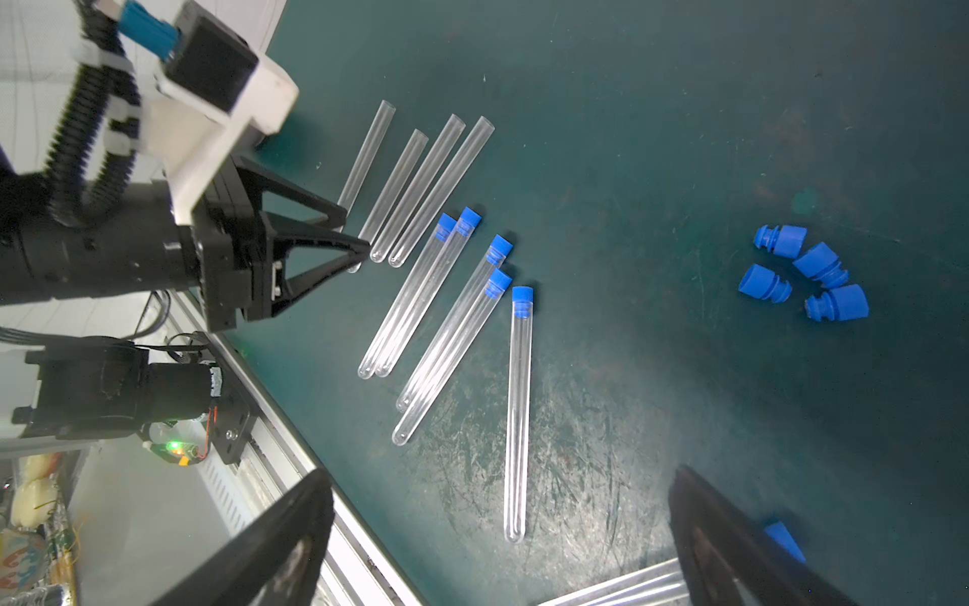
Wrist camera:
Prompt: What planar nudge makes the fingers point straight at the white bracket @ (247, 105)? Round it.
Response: Left: 12 centimetres, then up: 9 centimetres.

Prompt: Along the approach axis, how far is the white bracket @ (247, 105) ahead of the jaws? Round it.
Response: 11 centimetres.

